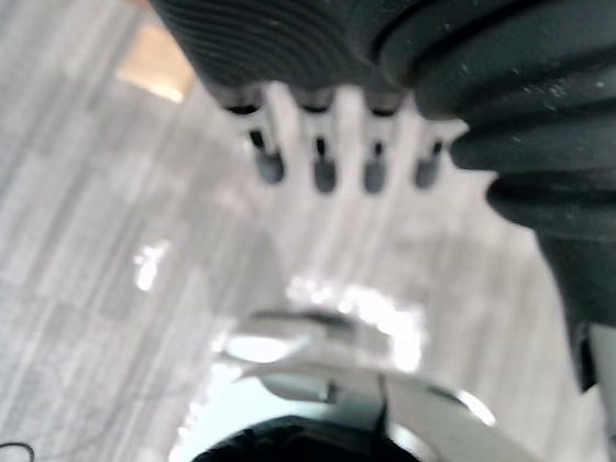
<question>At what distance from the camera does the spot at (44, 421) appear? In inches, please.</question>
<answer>22.2 in</answer>
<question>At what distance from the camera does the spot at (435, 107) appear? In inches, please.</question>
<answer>2.8 in</answer>
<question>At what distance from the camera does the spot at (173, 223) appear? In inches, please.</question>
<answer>24.5 in</answer>
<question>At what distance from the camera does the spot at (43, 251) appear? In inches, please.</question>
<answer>23.9 in</answer>
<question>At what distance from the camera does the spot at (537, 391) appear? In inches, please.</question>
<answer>23.4 in</answer>
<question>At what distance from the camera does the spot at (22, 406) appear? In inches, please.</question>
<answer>22.3 in</answer>
